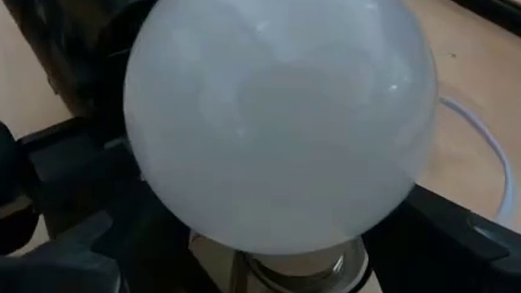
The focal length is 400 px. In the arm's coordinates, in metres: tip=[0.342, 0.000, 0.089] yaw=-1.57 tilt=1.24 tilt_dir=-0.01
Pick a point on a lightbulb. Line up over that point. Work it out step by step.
Lightbulb: pixel (281, 95)
Going straight down, the gripper lands at: (273, 177)
Gap right in the image ≈ -0.005 m, after correcting for the viewing angle (in raw pixels, the point is right of the landing spot)
Gap up in the image ≈ -0.019 m, after correcting for the viewing angle (in raw pixels, the point is above the landing spot)
Image right, in the arm's axes = (cos(yaw), sin(yaw)) = (cos(-1.57), sin(-1.57)) = (0.001, -1.000)
Image up, in the arm's axes = (-sin(yaw), cos(yaw)) = (1.000, 0.001)
Move = gap right × image right + gap up × image up = -0.005 × (0.001, -1.000) + (-0.019) × (1.000, 0.001) = (-0.019, 0.005) m
Goal = tip + move = (0.342, 0.000) + (-0.019, 0.005) = (0.323, 0.005) m
Length of the move = √((-0.019)² + 0.005²) = 0.01965 m
Already lined up (within 0.02 m)? 0.01965 < 0.02, so yes
